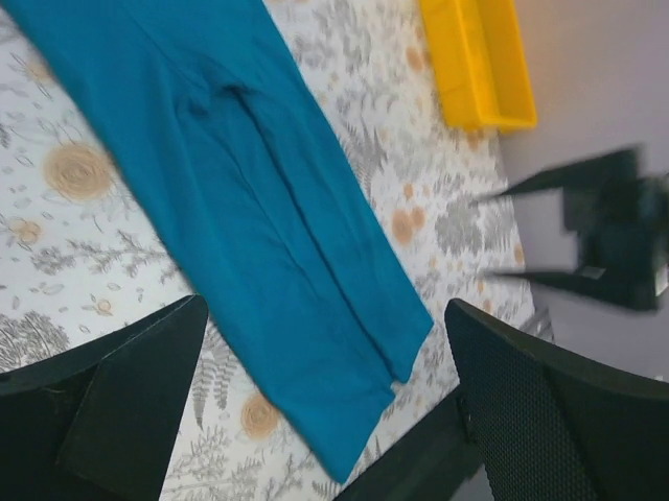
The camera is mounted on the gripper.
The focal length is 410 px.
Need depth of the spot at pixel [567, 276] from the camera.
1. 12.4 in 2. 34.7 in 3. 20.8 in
1
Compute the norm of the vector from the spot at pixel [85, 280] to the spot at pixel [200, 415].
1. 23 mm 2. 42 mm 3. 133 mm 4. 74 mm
3
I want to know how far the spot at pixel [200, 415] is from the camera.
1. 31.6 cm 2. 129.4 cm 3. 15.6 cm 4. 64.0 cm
1
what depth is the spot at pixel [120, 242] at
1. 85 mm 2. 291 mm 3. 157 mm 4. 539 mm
2
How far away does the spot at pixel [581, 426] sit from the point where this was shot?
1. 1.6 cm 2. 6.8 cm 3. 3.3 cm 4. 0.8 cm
2
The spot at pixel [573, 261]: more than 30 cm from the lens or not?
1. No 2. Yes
2
